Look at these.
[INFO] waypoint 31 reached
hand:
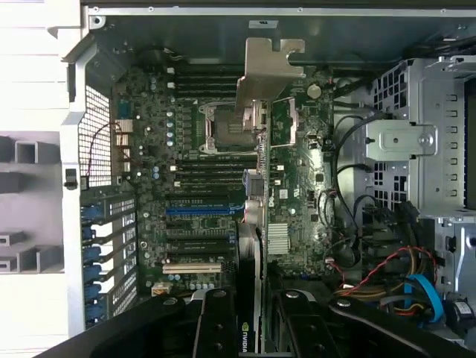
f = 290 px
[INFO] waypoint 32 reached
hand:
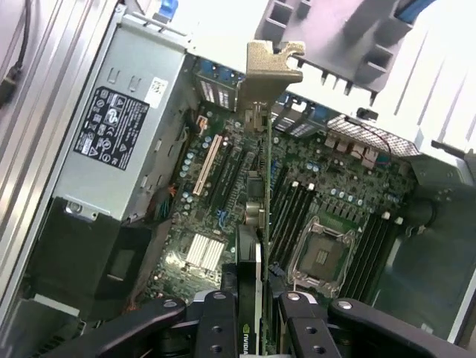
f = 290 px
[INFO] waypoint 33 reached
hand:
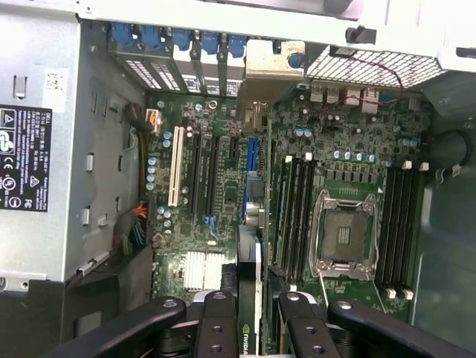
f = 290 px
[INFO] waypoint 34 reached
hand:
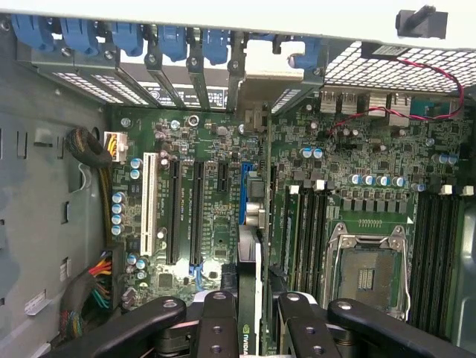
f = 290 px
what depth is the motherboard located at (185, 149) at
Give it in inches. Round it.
10
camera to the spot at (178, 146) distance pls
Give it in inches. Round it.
10
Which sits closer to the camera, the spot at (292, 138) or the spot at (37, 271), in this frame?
spot at (37, 271)
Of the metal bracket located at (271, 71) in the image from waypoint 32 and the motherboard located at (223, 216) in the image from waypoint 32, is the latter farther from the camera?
yes
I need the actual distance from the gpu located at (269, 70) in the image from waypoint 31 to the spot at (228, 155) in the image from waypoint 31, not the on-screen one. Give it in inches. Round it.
12
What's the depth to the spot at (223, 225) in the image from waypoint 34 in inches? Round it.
10
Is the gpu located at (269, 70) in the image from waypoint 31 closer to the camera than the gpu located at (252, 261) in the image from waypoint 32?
yes
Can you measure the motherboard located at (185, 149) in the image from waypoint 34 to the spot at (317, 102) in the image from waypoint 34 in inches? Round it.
5
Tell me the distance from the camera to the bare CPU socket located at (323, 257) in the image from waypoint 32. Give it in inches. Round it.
16
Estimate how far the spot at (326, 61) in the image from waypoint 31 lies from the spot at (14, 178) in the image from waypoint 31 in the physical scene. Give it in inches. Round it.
19
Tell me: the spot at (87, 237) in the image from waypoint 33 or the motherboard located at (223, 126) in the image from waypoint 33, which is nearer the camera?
spot at (87, 237) in the image from waypoint 33
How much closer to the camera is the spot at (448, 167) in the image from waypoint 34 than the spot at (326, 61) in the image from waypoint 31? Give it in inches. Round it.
6
